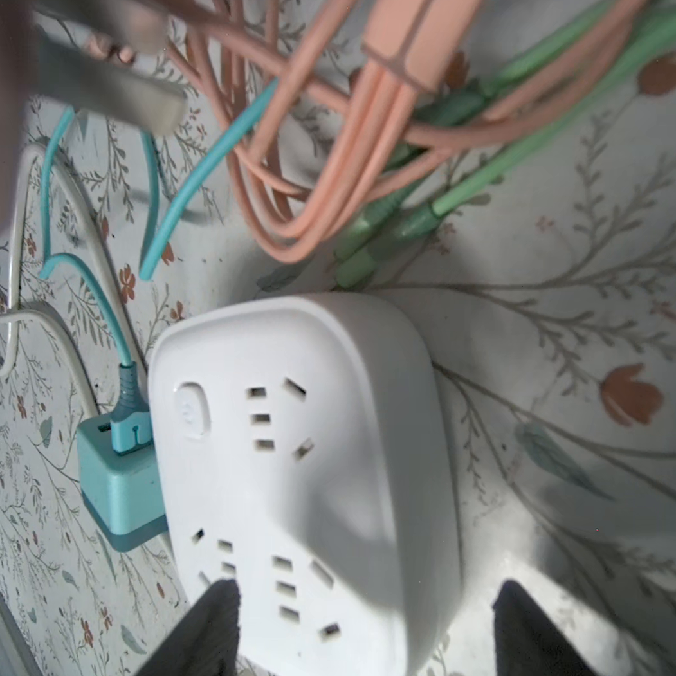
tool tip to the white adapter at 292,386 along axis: 1 inch
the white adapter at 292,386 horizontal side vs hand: Left
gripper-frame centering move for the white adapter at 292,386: Left by 0.017 m and up by 0.035 m
